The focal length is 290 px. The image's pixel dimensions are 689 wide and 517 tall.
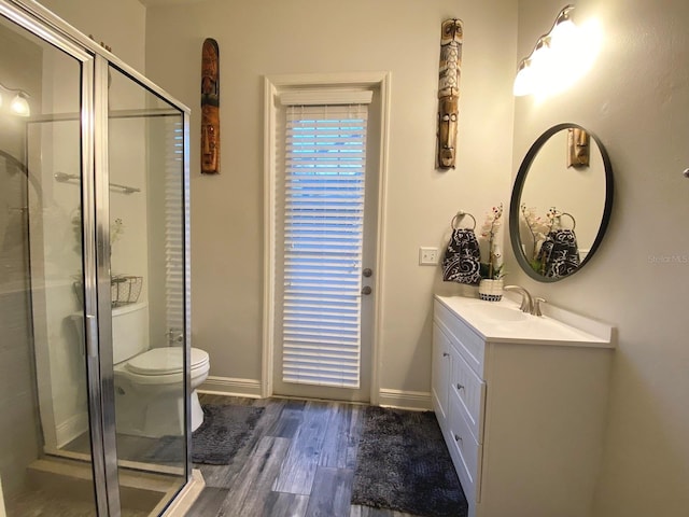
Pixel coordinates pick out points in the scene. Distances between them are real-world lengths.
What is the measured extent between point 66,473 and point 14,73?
170cm

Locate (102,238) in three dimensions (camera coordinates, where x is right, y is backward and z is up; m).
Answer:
(-0.84, -1.02, 0.07)

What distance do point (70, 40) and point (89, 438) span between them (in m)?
1.34

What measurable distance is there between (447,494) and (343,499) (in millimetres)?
478

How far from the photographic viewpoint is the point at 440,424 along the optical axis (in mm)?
1764

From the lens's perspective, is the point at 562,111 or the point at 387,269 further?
the point at 387,269

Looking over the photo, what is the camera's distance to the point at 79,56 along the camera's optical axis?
0.92 m

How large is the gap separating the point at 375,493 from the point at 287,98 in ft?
7.69

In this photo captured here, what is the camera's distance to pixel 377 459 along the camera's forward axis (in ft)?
5.13

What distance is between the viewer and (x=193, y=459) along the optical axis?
1.56m

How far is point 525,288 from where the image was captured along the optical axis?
1.75 m

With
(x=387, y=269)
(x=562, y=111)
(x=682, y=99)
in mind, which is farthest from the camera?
(x=387, y=269)

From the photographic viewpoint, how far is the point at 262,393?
7.03 feet

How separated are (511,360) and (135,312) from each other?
1892 mm

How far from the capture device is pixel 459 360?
4.79 feet

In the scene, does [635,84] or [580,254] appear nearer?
[635,84]

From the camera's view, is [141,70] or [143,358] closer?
[143,358]

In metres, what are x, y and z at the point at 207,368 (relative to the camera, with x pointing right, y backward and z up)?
(-0.85, -1.81, -0.68)

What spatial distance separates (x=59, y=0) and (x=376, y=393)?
2.93m

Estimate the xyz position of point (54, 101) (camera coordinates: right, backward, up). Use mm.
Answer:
(-1292, -1307, 697)

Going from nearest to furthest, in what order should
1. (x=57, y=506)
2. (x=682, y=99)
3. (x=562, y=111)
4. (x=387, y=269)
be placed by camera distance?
1. (x=682, y=99)
2. (x=57, y=506)
3. (x=562, y=111)
4. (x=387, y=269)

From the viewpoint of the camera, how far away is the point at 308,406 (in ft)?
6.75

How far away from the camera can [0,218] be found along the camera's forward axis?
1.21 meters
